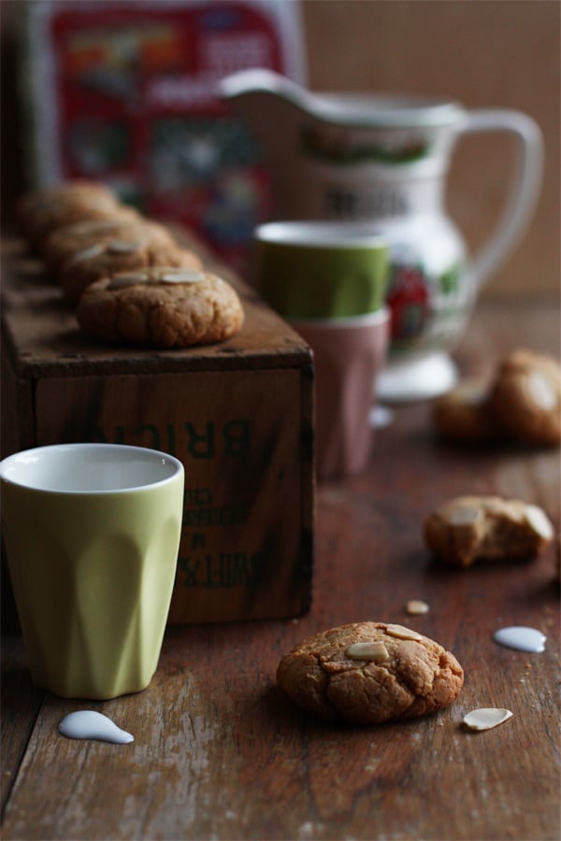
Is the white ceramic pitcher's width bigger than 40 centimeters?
no
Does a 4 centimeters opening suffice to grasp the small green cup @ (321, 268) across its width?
no
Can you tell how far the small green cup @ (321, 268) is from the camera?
Looking through the camera, the small green cup @ (321, 268) is about 79.7 centimeters away.
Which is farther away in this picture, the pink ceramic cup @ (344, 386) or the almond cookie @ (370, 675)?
Out of the pink ceramic cup @ (344, 386) and the almond cookie @ (370, 675), the one further from the camera is the pink ceramic cup.
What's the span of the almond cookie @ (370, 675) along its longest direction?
Judging from the image, the almond cookie @ (370, 675) is about 6.4 centimeters long.
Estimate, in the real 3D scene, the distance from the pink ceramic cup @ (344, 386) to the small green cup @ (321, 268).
The 3D distance between the pink ceramic cup @ (344, 386) and the small green cup @ (321, 268) comes to 5.8 centimeters.
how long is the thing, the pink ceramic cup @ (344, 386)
The true length of the pink ceramic cup @ (344, 386), not its pixel size, is 7.6 centimeters.
